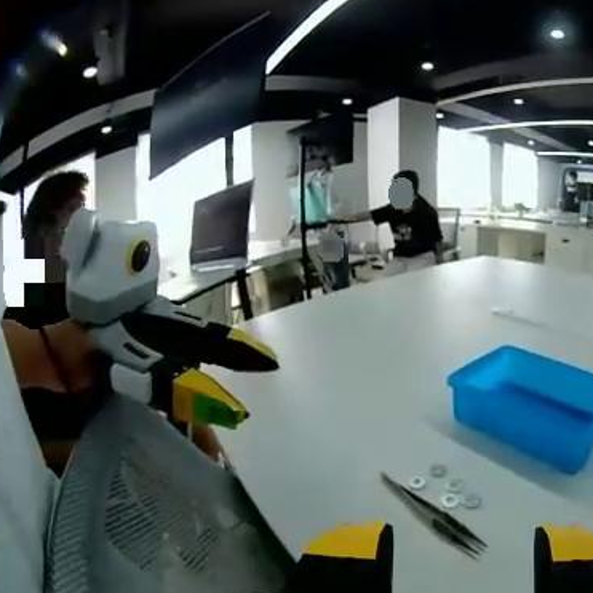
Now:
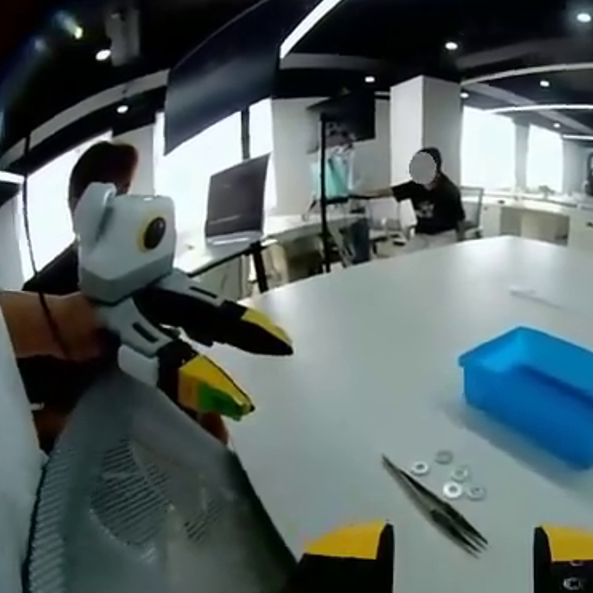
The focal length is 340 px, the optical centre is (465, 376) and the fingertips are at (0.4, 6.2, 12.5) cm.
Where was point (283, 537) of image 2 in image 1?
[285, 546]
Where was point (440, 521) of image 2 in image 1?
[441, 530]
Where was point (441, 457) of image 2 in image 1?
[436, 471]
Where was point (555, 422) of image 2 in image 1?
[541, 433]
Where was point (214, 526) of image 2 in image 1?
[221, 549]
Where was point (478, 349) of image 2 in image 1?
[464, 369]
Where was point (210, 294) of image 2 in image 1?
[194, 317]
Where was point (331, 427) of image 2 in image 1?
[326, 445]
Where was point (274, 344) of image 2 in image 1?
[260, 360]
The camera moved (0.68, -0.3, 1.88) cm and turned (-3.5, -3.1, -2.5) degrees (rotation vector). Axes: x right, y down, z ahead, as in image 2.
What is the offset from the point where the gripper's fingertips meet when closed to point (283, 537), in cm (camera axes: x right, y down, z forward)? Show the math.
In image 1: (285, 546)
Lens distortion: too large to triangulate
Estimated depth ≈ 21.2 cm
Right of the camera ≈ -14.0 cm
Down from the camera ≈ 12.4 cm
From the fingertips = (right, down, depth) − fingertips = (-14.0, 12.4, 21.2) − (0.4, 6.2, 12.5) = (-14.4, 6.2, 8.7) cm
Between the fingers? no
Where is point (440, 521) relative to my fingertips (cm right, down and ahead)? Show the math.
In image 1: (441, 530)
Lens distortion: too large to triangulate
Estimated depth ≈ 24.0 cm
Right of the camera ≈ -1.9 cm
Down from the camera ≈ 11.0 cm
From the fingertips = (right, down, depth) − fingertips = (-1.9, 11.0, 24.0) − (0.4, 6.2, 12.5) = (-2.3, 4.8, 11.5) cm
Between the fingers? no
